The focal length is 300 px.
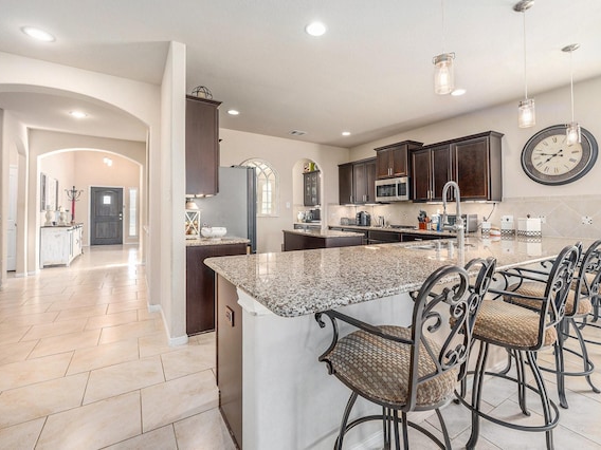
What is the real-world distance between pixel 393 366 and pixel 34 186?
22.5 feet

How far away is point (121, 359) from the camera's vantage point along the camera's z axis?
94.5 inches

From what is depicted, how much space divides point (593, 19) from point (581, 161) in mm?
1600

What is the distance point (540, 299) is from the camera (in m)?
1.26

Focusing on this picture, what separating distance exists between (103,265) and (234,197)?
13.7ft

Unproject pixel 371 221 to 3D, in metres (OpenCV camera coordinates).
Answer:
(1.48, -0.07, 6.12)

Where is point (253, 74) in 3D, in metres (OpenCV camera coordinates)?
(-0.50, -1.61, 3.25)

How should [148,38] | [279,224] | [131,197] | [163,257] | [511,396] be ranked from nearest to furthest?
[511,396] < [148,38] < [163,257] < [279,224] < [131,197]

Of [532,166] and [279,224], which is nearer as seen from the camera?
[532,166]

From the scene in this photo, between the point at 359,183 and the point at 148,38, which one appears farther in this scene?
the point at 359,183

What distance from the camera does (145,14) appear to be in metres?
2.28

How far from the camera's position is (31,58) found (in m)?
2.99

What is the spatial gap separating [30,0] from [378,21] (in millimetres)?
2469

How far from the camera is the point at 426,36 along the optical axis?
2453mm

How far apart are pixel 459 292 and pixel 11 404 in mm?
2553

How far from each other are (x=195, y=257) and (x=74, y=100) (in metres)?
3.08

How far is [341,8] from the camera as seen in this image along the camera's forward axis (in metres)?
2.15

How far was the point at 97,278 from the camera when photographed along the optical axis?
17.2 ft

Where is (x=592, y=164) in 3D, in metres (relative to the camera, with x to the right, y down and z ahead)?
(3.17, -0.66, 3.12)

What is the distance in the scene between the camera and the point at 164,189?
9.78 ft

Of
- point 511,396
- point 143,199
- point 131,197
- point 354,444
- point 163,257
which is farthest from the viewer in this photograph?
point 131,197

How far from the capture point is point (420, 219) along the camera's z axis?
493 centimetres

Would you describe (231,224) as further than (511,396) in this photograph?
Yes
